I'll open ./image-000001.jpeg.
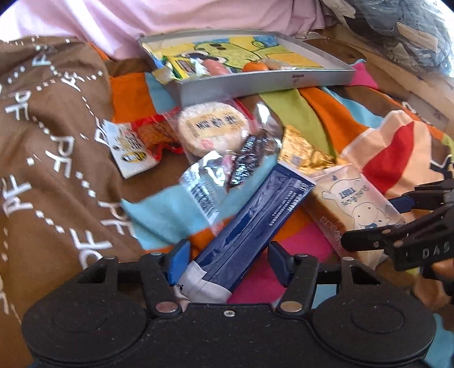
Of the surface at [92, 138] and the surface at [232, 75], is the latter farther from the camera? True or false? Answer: true
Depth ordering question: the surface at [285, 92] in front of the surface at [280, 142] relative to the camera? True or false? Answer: false
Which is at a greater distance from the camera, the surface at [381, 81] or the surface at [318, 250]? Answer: the surface at [381, 81]
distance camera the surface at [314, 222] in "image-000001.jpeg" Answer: 20.3 cm
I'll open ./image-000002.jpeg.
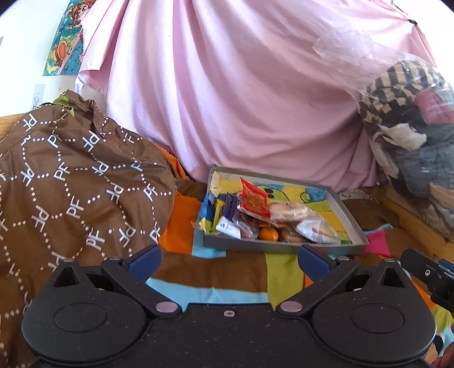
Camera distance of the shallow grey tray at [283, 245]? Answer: 35.8 cm
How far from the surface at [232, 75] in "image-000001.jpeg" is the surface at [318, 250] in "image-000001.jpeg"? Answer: 20.3 cm
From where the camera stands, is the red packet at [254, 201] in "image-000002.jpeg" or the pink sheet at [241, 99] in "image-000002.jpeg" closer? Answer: the red packet
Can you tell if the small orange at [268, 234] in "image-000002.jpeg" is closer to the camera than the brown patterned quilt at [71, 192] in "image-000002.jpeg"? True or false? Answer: false
